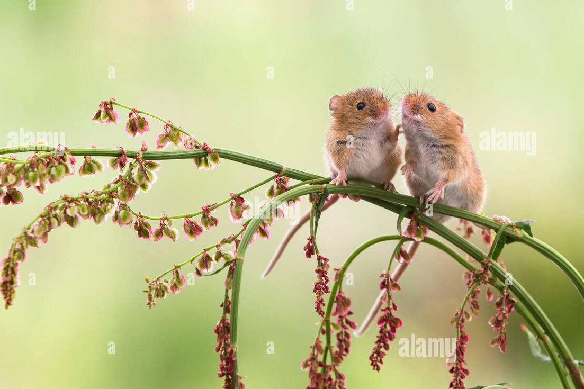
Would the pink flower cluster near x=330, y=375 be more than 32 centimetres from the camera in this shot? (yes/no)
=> no
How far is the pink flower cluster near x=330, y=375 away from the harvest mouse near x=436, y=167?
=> That's roughly 11.9 centimetres.
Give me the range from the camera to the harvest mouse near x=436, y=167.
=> 33.9 centimetres or so.
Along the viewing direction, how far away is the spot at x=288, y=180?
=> Somewhere near 27.4 centimetres.
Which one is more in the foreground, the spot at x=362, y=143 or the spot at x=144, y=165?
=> Pretty sure it's the spot at x=144, y=165.
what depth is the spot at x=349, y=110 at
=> It's about 35.6 centimetres away.
